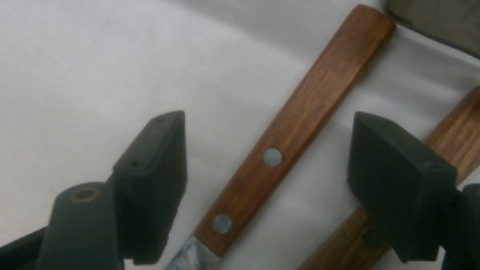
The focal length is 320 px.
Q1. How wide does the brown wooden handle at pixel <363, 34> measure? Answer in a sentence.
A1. The true width of the brown wooden handle at pixel <363, 34> is 13 mm.

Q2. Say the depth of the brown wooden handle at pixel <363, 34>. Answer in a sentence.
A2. Relative to the camera, the brown wooden handle at pixel <363, 34> sits at a depth of 106 mm.

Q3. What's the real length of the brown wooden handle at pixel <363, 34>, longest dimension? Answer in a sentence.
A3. The estimate for the length of the brown wooden handle at pixel <363, 34> is 97 mm.

